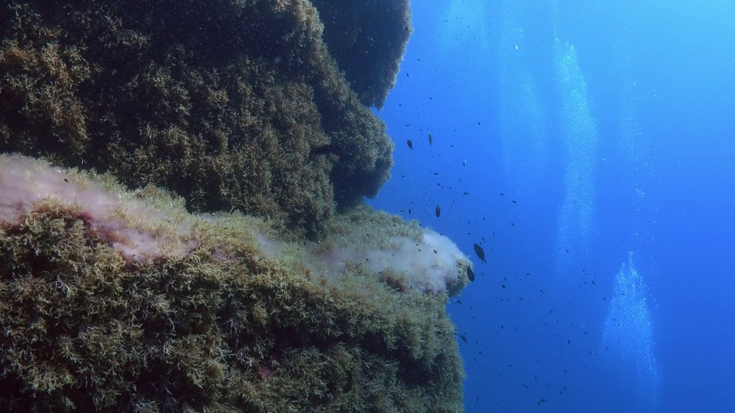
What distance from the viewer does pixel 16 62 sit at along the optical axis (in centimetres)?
429

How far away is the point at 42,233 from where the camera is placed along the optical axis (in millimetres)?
2943

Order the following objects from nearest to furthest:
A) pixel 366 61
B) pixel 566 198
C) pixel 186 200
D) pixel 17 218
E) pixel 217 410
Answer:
1. pixel 17 218
2. pixel 217 410
3. pixel 186 200
4. pixel 366 61
5. pixel 566 198

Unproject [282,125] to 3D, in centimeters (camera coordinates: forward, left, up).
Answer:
(684, 154, 146)

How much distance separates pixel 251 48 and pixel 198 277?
4490 millimetres

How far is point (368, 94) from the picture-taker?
12109 mm

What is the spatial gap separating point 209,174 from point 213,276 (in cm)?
255

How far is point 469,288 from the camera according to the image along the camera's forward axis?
2345 inches

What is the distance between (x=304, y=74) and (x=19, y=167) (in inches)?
198

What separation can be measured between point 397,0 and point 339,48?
7.50 feet

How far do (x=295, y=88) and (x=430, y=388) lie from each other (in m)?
5.98

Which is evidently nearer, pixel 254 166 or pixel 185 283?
pixel 185 283

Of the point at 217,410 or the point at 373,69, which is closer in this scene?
the point at 217,410

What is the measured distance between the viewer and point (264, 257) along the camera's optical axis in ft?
13.3

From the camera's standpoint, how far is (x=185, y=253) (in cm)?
348

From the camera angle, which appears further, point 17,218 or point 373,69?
point 373,69

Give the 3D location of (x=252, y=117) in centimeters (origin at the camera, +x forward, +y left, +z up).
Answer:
(623, 189, 147)

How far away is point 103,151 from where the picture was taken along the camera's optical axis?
5020 mm

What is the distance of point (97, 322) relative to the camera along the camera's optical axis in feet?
10.1

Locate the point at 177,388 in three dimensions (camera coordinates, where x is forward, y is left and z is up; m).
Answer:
(3.41, 1.71, -1.64)

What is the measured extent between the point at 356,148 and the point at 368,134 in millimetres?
569

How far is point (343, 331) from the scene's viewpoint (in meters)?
4.77

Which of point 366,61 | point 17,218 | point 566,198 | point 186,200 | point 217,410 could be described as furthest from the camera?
point 566,198
